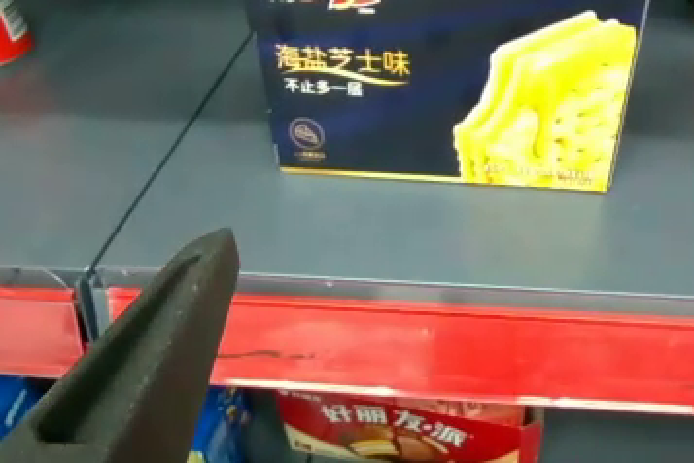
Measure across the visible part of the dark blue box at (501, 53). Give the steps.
Actual size: about 15.9 cm
Edge pixels: (257, 39), (634, 61)
Size in the image = sqrt((634 - 257)^2 + (61 - 39)^2) = 378 px
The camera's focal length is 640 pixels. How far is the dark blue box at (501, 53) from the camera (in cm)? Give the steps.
Depth = focal length * actual size / size in the image = 640 * 15.9 / 378 = 26.9 cm
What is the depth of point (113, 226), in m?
0.29
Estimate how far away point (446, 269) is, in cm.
27.1
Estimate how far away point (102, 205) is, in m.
0.30
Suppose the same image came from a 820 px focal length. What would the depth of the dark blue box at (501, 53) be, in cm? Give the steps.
Depth = focal length * actual size / size in the image = 820 * 15.9 / 378 = 34.5 cm
